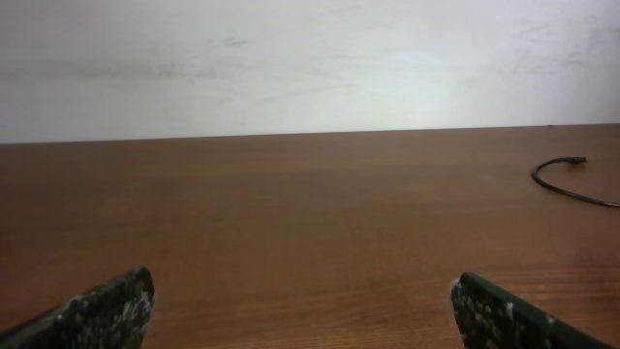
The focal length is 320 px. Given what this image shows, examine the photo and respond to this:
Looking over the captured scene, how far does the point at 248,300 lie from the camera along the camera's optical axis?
0.955 ft

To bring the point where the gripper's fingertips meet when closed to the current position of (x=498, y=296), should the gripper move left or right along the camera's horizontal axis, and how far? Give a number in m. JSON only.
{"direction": "right", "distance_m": 0.047}

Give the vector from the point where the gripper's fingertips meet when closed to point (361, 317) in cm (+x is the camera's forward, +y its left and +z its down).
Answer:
(18.1, -4.6, 9.2)

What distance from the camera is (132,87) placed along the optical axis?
21.68 inches

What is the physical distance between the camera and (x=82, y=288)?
30.0 cm

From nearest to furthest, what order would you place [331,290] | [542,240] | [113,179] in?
[331,290], [542,240], [113,179]

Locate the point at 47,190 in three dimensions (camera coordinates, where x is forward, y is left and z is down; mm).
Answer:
(445, 376, 22)

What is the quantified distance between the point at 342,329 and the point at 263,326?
6.8 cm

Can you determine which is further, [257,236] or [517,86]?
[517,86]

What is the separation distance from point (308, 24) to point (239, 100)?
0.180 m

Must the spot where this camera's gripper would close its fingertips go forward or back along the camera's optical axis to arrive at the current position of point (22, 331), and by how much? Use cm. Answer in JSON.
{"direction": "back", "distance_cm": 3.7}

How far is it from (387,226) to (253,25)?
39.0cm

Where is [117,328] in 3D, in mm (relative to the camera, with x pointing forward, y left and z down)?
(78, 48, 38)

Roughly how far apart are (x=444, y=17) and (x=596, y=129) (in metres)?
0.439

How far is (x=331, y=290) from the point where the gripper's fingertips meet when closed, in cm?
22.2

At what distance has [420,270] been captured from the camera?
0.324 meters

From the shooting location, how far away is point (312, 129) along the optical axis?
62.8 cm

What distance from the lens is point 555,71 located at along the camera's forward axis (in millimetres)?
623

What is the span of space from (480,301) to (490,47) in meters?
0.641

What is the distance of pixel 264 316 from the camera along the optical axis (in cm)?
27.6

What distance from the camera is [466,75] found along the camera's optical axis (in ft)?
1.991

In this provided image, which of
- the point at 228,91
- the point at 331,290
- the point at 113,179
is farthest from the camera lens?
the point at 228,91

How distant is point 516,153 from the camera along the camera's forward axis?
56.5 centimetres

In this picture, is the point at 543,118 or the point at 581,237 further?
the point at 543,118

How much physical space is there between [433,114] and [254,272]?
0.499 meters

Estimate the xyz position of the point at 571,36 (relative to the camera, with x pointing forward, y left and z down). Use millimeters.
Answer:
(591, -494, -263)

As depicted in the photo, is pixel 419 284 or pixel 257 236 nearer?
pixel 419 284
